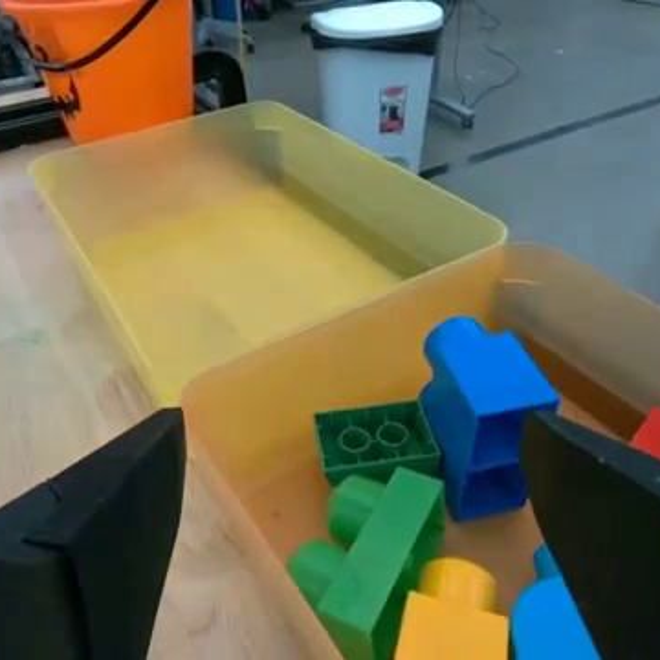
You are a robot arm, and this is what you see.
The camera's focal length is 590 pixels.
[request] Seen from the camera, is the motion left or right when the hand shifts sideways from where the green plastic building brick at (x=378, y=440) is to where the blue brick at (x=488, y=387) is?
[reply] Right
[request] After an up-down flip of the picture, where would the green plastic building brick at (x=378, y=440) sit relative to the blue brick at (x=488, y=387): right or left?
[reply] Left
